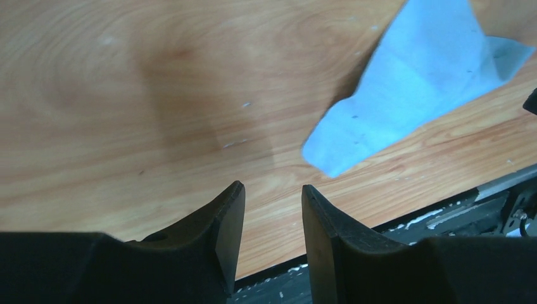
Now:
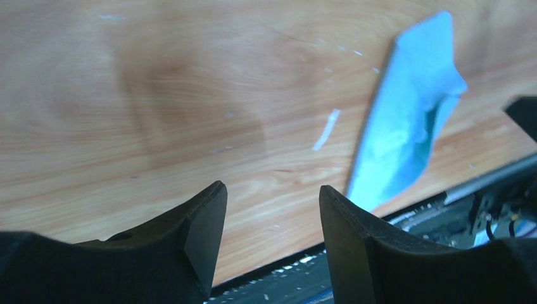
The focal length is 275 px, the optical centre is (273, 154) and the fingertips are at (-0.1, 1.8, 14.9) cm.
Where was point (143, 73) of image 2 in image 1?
[149, 58]
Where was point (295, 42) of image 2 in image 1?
[319, 19]
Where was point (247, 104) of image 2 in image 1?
[264, 93]
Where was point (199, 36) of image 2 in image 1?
[210, 14]
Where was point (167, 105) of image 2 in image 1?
[176, 94]
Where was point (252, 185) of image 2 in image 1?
[269, 181]
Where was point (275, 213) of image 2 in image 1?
[293, 210]
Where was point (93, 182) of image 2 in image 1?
[98, 178]
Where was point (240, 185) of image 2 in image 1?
[256, 181]
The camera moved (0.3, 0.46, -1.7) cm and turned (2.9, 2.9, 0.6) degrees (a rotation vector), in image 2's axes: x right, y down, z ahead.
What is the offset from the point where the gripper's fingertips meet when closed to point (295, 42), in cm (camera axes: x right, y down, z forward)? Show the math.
In image 1: (319, 19)
Lens distortion: small
Corrected for the turn = (319, 19) rotated by (-2.9, -2.9, -0.6) degrees = (303, 36)
Parallax in x = 303 - 295 = 8 px, too small to triangulate
Estimated depth ≈ 16.4 cm
Right of the camera = (x - centre x) × depth / focal length = (295 - 273) × 16.4 / 275 = 1.3 cm
Down from the camera = (y - centre y) × depth / focal length = (42 - 154) × 16.4 / 275 = -6.7 cm
Offset = (right, down, depth) - fingertips = (1.3, -6.7, 16.4) - (-0.1, 1.8, 14.9) = (1.4, -8.5, 1.5) cm
Between the fingers? no
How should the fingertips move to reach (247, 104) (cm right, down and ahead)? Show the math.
In image 1: (264, 93)
Lens distortion: small
Corrected for the turn = (264, 93) rotated by (-2.9, -2.9, -0.6) degrees = (250, 107)
Parallax in x = 250 - 247 = 3 px, too small to triangulate
Estimated depth ≈ 16.9 cm
Right of the camera = (x - centre x) × depth / focal length = (247 - 273) × 16.9 / 275 = -1.6 cm
Down from the camera = (y - centre y) × depth / focal length = (104 - 154) × 16.9 / 275 = -3.1 cm
Offset = (right, down, depth) - fingertips = (-1.6, -3.1, 16.9) - (-0.1, 1.8, 14.9) = (-1.5, -4.9, 2.0) cm
Between the fingers? no
